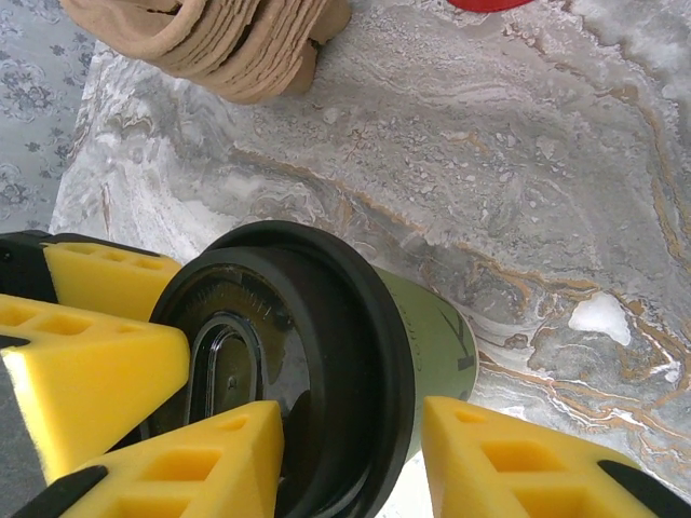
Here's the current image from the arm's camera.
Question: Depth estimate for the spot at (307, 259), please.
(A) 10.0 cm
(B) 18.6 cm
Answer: A

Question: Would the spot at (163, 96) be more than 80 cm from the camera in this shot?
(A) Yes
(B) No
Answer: B

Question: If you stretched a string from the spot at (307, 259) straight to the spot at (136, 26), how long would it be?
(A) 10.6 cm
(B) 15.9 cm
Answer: B

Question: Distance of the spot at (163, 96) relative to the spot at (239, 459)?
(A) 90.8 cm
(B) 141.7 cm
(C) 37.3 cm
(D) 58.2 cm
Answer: C

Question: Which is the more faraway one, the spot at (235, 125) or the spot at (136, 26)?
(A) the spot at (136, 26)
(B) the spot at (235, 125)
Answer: B

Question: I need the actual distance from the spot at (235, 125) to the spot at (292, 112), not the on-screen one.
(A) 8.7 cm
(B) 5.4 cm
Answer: B

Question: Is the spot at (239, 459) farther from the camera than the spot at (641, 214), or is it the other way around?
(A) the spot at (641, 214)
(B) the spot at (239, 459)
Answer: A

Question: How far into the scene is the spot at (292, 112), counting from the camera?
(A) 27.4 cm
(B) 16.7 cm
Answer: A

